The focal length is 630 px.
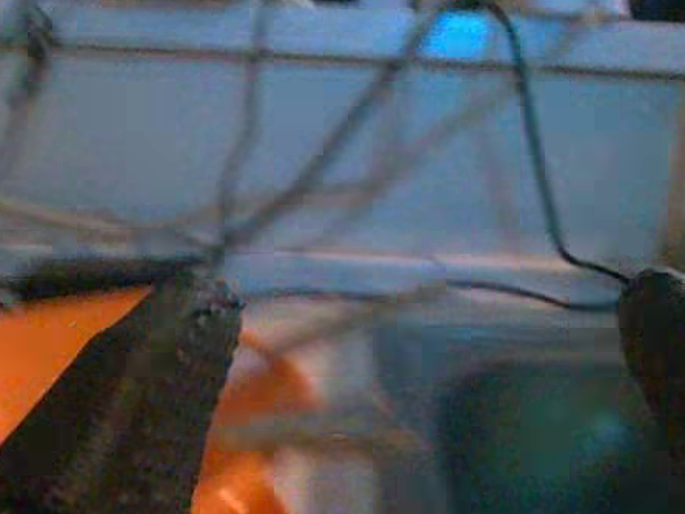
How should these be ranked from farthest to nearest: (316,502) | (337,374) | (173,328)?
1. (337,374)
2. (316,502)
3. (173,328)

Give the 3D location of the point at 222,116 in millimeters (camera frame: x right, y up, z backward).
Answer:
(-93, 109, -491)

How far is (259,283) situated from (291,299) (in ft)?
0.103

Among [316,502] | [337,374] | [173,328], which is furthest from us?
[337,374]

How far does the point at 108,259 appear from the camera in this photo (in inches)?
20.56

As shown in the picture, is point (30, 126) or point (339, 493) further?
point (30, 126)

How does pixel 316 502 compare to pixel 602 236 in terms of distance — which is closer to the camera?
pixel 316 502

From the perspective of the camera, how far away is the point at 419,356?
0.448 meters

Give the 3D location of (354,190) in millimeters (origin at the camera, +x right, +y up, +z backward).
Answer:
(10, 54, -508)

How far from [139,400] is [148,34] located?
46.2 cm

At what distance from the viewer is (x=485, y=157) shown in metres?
0.495

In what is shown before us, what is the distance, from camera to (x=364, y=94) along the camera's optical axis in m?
0.479

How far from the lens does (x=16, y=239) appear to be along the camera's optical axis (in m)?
0.534

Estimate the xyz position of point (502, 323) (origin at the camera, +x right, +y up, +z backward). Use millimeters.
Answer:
(129, -54, -496)

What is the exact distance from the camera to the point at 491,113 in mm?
481

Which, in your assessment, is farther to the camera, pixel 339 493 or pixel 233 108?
pixel 233 108

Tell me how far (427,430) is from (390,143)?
0.751 feet

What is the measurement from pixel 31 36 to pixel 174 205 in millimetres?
160

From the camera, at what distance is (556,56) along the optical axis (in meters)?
0.465

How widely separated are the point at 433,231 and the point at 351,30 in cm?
17.4

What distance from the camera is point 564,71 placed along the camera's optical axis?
471 millimetres

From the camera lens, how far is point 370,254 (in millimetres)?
536

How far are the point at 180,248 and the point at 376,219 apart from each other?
16.4cm
